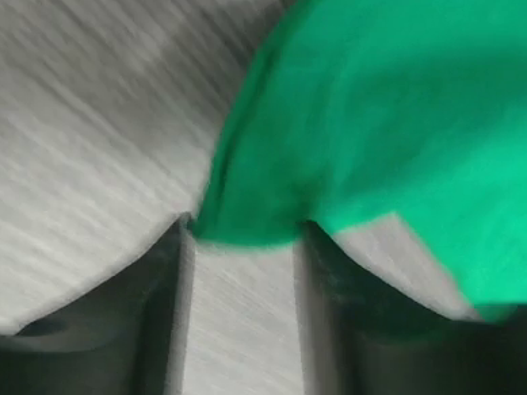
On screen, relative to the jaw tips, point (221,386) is lower.
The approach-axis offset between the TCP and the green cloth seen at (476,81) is 4.4 centimeters.
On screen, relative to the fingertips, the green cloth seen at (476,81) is higher.
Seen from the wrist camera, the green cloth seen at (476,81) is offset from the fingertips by 7.3 centimeters to the right.
